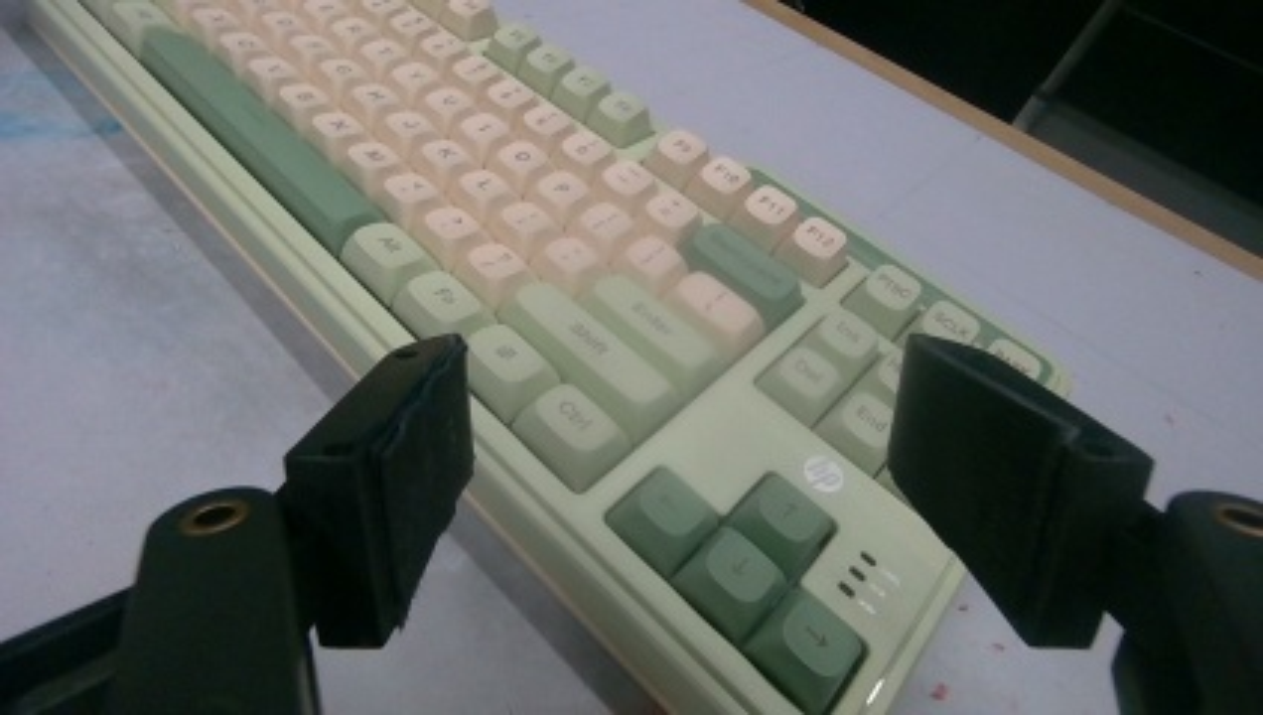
From where the picture was taken, the arrow keys is about 5 inches away.
